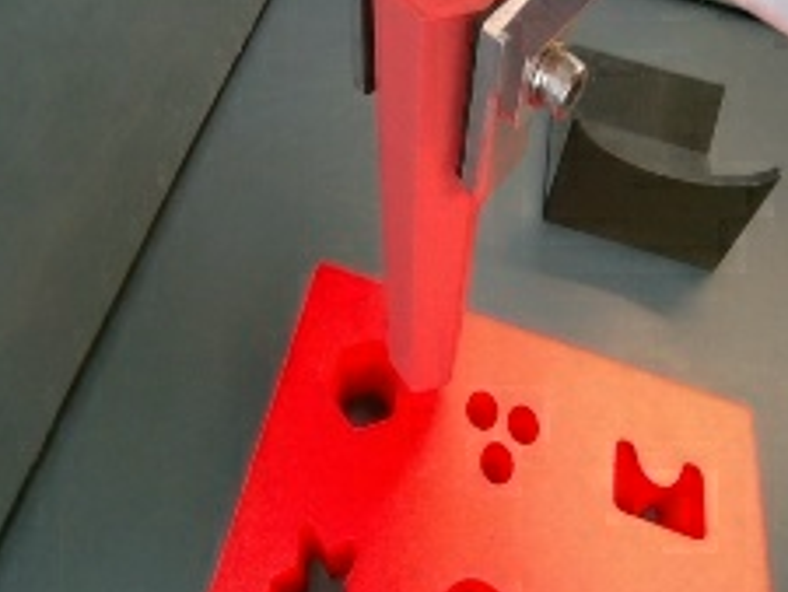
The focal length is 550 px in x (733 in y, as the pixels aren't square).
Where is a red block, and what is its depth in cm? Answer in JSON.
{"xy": [590, 509], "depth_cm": 24.6}
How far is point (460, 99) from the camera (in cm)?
13.0
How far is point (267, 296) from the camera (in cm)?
34.2
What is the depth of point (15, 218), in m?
0.286
